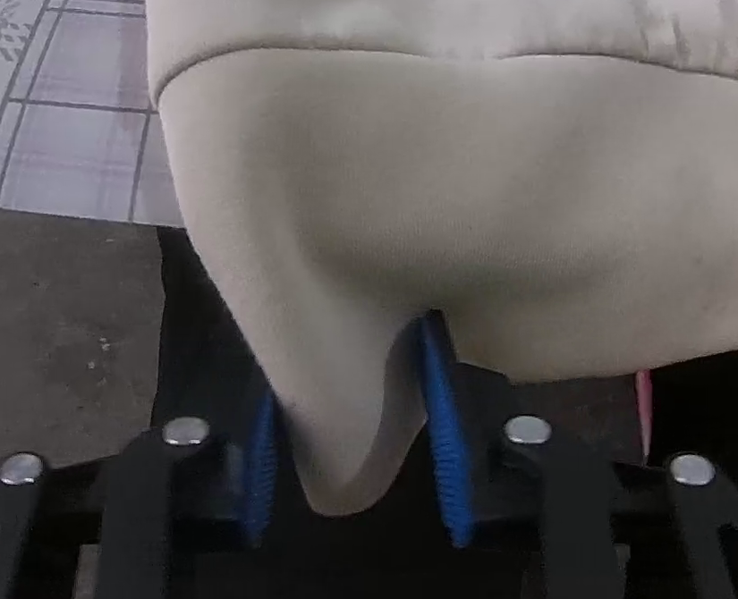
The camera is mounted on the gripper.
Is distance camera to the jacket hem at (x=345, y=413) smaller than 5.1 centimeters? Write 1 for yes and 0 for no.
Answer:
0
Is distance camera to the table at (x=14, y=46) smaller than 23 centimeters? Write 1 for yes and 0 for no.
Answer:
1
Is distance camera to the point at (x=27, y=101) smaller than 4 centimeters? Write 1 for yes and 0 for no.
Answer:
0
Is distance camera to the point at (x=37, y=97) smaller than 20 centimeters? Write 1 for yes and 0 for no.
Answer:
1
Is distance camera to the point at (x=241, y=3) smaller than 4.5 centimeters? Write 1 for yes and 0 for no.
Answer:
0
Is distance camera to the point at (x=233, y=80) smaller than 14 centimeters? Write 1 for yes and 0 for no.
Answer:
1
